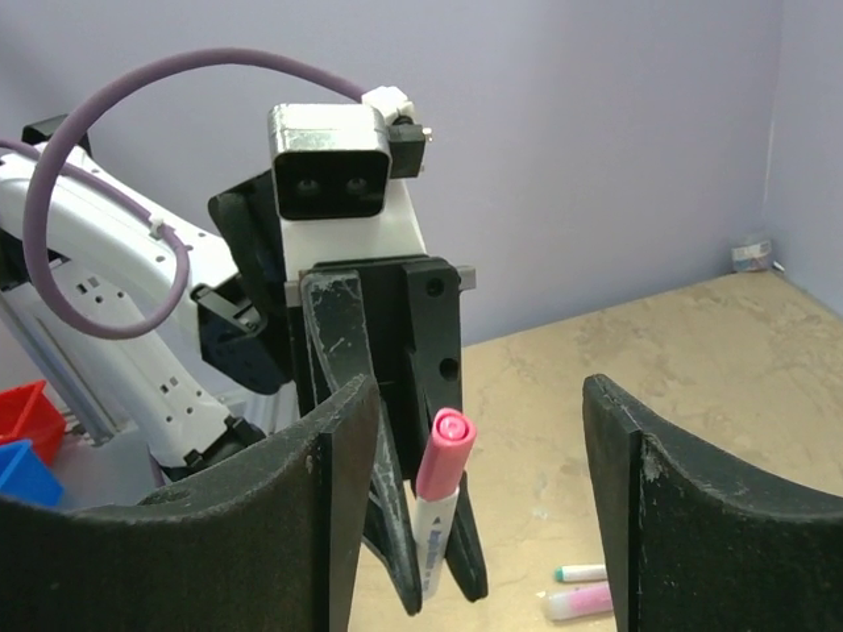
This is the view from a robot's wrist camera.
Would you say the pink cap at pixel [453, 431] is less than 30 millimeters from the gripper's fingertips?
Yep.

